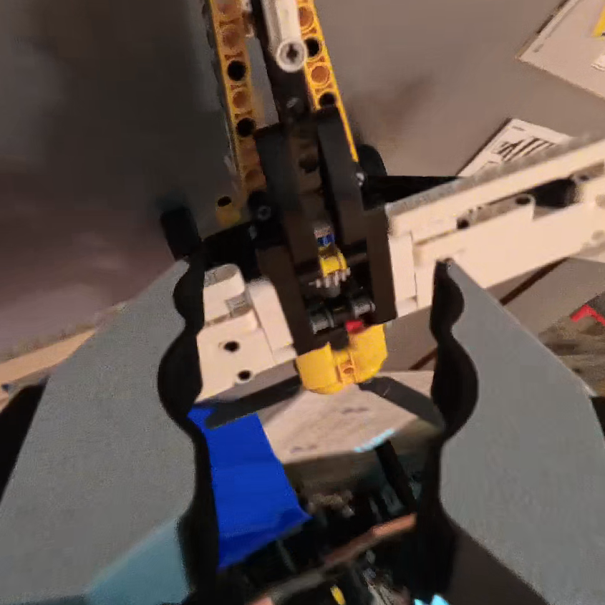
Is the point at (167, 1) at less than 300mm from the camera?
yes
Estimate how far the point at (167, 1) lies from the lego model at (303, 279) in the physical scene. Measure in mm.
~99mm
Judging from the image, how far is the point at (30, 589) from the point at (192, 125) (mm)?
~198mm
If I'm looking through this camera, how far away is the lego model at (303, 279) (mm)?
~178mm
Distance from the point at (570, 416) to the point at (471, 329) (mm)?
~25mm
